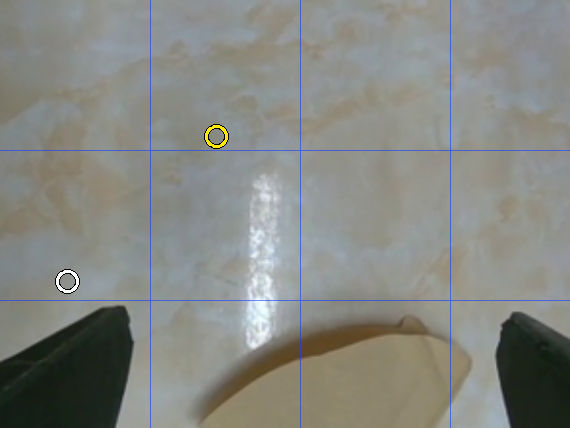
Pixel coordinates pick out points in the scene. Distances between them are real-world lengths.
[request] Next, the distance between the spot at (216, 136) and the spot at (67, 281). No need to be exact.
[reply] About 9cm.
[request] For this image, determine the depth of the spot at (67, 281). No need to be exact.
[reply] About 26cm.
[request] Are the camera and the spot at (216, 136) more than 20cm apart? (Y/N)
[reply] Y.
